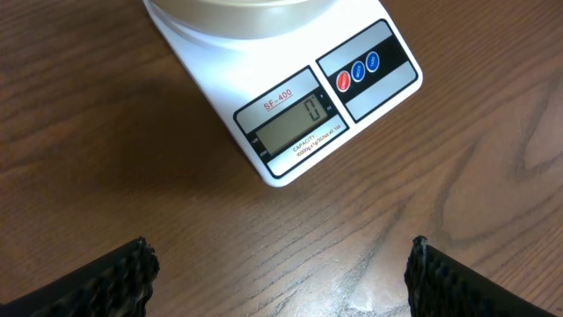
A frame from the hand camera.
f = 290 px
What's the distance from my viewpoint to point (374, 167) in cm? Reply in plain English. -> Point (374, 167) lies at roughly 22.5 cm from the camera.
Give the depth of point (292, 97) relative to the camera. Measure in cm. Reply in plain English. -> The camera depth at point (292, 97) is 20.3 cm.
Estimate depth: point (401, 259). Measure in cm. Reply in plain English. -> The range from the camera to point (401, 259) is 21.8 cm.
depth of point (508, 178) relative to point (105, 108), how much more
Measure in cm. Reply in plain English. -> Relative to point (105, 108), point (508, 178) is further back by 3.4 cm.
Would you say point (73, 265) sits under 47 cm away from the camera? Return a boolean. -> True
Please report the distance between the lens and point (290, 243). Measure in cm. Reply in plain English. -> The distance from the camera to point (290, 243) is 20.9 cm.
